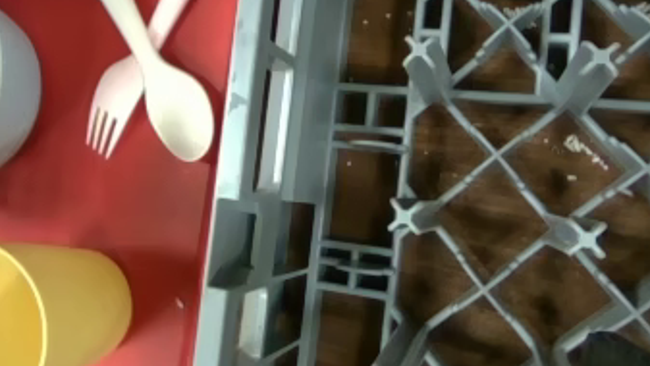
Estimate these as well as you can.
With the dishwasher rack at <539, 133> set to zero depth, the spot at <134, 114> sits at 1.9 inches.
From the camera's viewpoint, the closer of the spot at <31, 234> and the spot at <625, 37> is the spot at <625, 37>.
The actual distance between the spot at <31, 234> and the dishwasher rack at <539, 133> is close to 10.5 inches.
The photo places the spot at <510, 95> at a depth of 10.4 inches.
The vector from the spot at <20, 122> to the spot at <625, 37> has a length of 11.5 inches.
